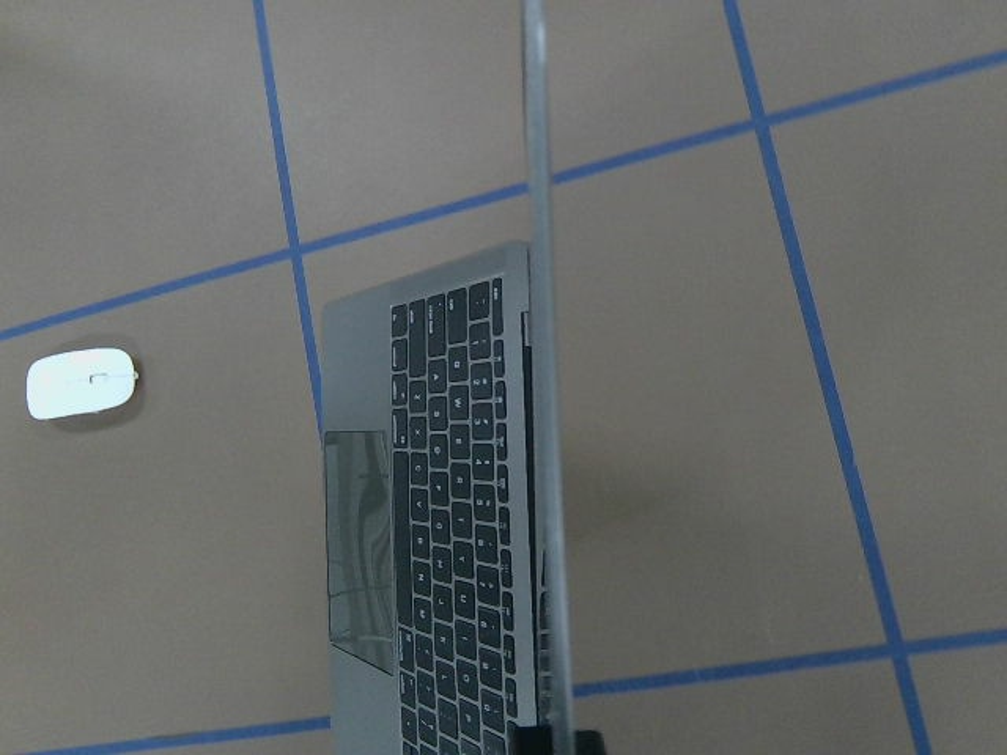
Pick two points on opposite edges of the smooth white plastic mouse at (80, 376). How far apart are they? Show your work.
Actual size ≈ 5.4 cm
Edges: (76, 350), (86, 413)
Size in pixels = √((86 - 76)² + (413 - 350)²) = 64 px
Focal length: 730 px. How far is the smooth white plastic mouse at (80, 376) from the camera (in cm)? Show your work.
Depth = focal length · actual size / size in pixels = 730 · 5.4 / 64 = 61.6 cm
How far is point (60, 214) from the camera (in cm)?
64.4
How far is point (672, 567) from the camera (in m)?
0.50
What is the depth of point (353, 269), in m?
0.59
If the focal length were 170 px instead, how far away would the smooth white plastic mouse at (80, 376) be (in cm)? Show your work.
Depth = focal length · actual size / size in pixels = 170 · 5.4 / 64 = 14.3 cm
